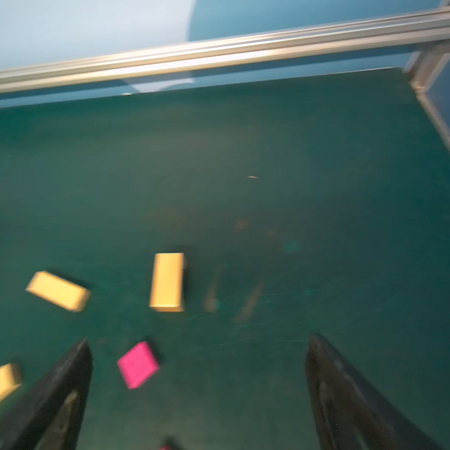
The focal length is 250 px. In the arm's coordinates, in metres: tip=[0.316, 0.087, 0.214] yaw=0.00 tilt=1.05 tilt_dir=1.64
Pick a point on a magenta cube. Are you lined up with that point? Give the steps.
Magenta cube: at (138, 366)
Going straight down, the gripper lands at: (217, 372)
Error right in the picture: about -0.083 m
Error up in the picture: about 0.006 m
Picture right, in the arm's axes = (cos(yaw), sin(yaw)) = (cos(0.00), sin(0.00)) = (1.000, 0.000)
Picture up, in the arm's axes = (-sin(yaw), cos(yaw)) = (0.000, 1.000)
Move = error right * picture right + error up * picture up = -0.083 * (1.000, 0.000) + 0.006 * (0.000, 1.000) = (-0.083, 0.006) m
Goal = tip + move = (0.316, 0.087) + (-0.083, 0.006) = (0.233, 0.093) m
Length of the move = sqrt((-0.083)^2 + 0.006^2) = 0.083 m
Lined up (within 0.02 m)? 0.083 >= 0.02, so no
